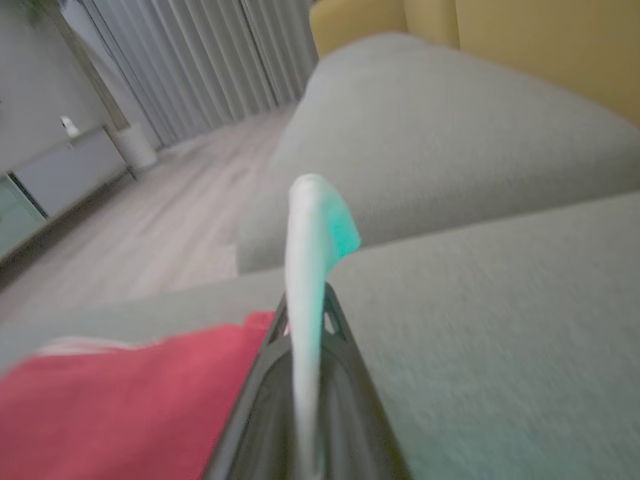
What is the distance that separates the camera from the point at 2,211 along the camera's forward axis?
1.708 m

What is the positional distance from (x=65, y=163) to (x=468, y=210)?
2.613m

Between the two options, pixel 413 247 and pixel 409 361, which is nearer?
pixel 409 361

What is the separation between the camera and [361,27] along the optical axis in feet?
7.534

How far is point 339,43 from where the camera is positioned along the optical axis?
7.812ft

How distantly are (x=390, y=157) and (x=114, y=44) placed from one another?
3953 mm

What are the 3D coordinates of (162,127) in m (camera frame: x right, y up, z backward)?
(-1.746, 1.249, -3.654)

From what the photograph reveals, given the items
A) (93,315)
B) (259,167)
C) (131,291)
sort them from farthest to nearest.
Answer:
(259,167)
(131,291)
(93,315)

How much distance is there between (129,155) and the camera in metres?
2.830

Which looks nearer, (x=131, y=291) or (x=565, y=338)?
(x=565, y=338)

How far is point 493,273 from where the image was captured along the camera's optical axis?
21.2 centimetres

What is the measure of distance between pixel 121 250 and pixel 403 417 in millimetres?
1742

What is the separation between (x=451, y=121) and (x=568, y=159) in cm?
17.3

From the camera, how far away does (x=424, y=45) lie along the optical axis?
126.9cm

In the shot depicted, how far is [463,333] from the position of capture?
17.7 cm

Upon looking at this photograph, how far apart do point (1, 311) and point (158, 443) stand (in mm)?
1969

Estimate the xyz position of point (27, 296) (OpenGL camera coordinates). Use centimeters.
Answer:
(-140.9, -26.7, -147.1)

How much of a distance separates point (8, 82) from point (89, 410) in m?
3.163

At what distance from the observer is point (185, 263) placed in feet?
4.003

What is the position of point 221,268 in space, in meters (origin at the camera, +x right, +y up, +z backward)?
(-0.340, -0.098, -1.110)

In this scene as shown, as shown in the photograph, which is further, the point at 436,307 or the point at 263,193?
the point at 263,193

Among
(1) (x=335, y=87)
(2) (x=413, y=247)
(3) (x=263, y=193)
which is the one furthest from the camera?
(1) (x=335, y=87)

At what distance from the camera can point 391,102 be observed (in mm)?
682
